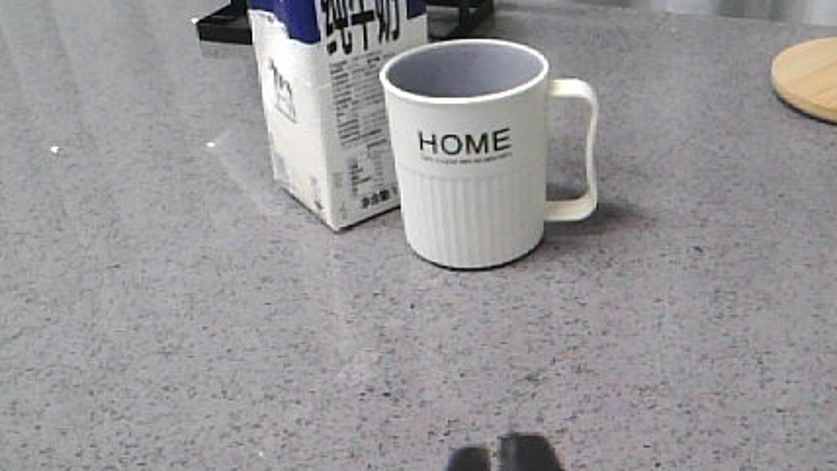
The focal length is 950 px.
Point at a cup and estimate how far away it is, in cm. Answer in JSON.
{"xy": [482, 208], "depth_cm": 45.0}
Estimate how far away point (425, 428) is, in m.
0.382
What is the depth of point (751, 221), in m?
0.499
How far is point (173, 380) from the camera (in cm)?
42.2
